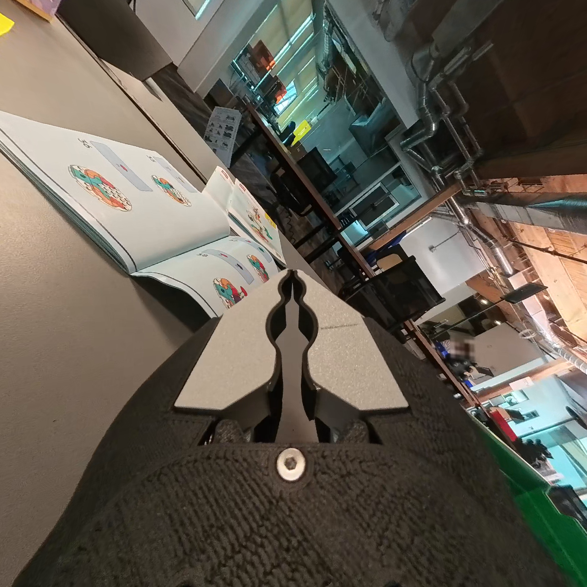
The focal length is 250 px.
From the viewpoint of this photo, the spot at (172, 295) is 0.6 ft away.
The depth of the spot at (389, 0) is 10.6 ft.
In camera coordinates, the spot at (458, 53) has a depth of 9.4 ft.
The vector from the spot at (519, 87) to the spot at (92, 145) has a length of 15.1 ft.
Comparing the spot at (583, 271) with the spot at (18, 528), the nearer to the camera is the spot at (18, 528).
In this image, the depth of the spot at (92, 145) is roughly 0.7 ft.
